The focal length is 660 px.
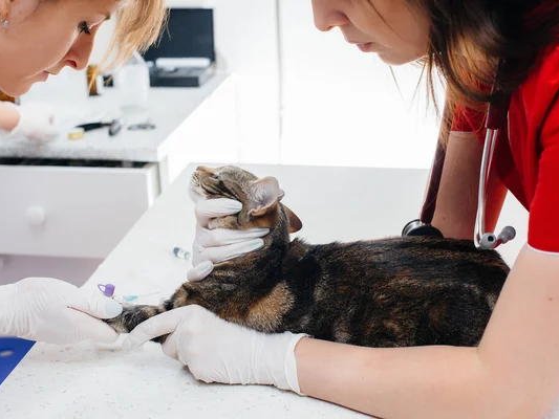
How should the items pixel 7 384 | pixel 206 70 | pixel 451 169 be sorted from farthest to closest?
pixel 206 70 → pixel 451 169 → pixel 7 384

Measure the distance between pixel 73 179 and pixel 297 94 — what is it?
1.19 meters

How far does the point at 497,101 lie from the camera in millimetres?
872

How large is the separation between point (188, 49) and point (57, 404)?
7.08 ft

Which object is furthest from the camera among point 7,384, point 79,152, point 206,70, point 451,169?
point 206,70

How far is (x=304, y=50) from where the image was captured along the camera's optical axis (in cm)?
283

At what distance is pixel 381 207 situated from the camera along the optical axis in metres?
1.55

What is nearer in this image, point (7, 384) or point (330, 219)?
point (7, 384)

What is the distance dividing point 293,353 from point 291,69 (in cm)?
208

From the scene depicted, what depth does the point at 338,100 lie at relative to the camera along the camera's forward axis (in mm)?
2869

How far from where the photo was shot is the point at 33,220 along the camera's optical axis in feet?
6.95

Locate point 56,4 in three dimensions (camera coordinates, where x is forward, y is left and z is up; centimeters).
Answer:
(105, 36, 33)

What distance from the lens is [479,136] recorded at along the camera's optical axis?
1.15m

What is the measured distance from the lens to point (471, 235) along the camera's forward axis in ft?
4.28

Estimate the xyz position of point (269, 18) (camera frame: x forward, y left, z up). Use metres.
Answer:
(2.79, 0.04, 0.81)

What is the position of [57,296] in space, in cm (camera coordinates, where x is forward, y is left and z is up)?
(105, 36, -14)

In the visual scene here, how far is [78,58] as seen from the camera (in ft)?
4.08

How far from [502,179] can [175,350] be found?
0.59m

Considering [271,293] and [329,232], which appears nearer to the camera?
[271,293]

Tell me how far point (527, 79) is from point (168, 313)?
615 mm

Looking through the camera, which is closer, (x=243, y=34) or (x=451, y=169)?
(x=451, y=169)

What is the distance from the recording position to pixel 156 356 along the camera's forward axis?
1056mm

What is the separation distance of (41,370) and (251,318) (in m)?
0.33
